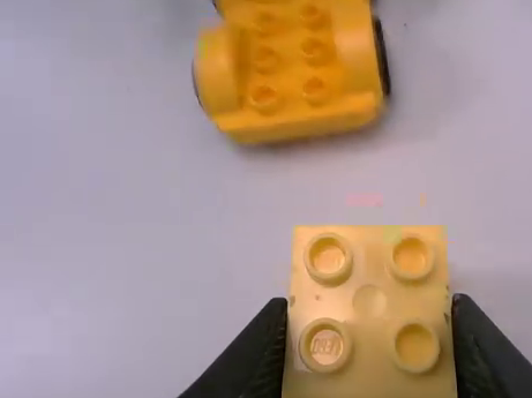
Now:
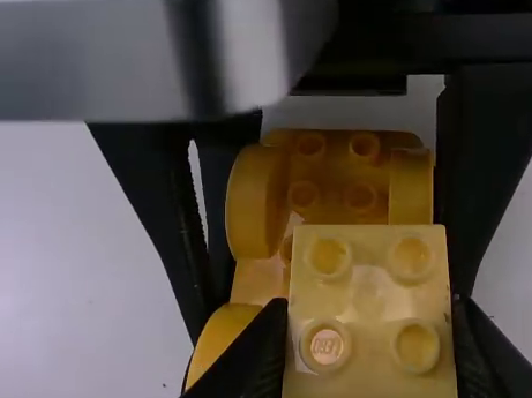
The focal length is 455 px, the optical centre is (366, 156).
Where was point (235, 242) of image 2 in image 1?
moved
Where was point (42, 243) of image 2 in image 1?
[48, 60]
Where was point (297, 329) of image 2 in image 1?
moved
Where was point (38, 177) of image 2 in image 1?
[38, 22]
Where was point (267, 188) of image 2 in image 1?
moved
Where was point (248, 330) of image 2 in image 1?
on the gripper
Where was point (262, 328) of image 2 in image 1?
on the gripper
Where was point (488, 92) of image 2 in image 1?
out of view
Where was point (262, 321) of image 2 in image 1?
on the gripper
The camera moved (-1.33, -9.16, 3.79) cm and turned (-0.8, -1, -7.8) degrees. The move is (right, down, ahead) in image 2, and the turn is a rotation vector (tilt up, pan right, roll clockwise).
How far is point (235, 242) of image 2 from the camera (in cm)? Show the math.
Match in image 1: it moved, so can't triangulate
Depth ~ 10.9 cm
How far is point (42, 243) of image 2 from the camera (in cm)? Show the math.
Match in image 1: (48, 60)
Lens distortion: small
With the camera's turn undone = (48, 60) rotated by (0.8, 1, 7.8) degrees = (75, 13)
Disparity in y = 13 - 243 = -230 px
Pixels from centre = 13 - 156 = -143 px
Depth = (focal length * move down - pixels from centre * move ahead) / disparity = (455 * (-9.16) - (-143) * 3.79) / (-230) = (-4167.8 - (-541.97)) / (-230) = -3625.83 / (-230) = 15.8 cm
